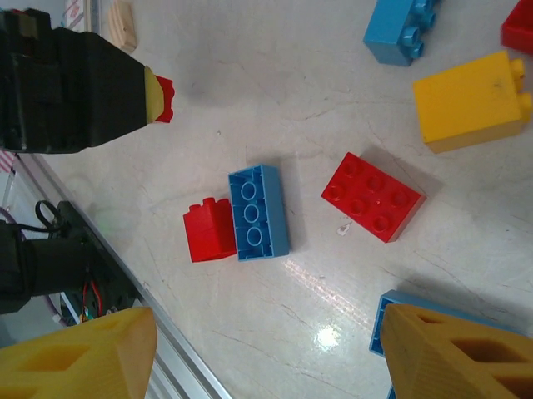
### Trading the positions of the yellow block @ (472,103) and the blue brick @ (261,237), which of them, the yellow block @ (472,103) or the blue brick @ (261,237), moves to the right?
the blue brick

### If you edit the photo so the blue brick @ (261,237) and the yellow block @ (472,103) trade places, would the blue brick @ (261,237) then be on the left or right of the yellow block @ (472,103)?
right

